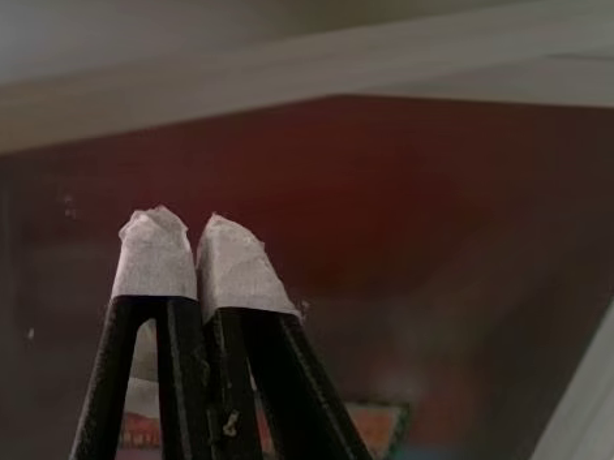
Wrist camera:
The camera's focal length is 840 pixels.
does the camera sit more than 20 centimetres from the spot at (352,8)
Return a boolean. True
Checking: how far is the spot at (200,39) from my camera right now? Spell it out. Forty centimetres
What's the depth to the spot at (402,375)? Spell it out. Eighty centimetres
Camera distance of the spot at (399,291)? Spell it out. Seventy-four centimetres
How far does the camera sit from the spot at (437,365)? Spell it out. Seventy-nine centimetres
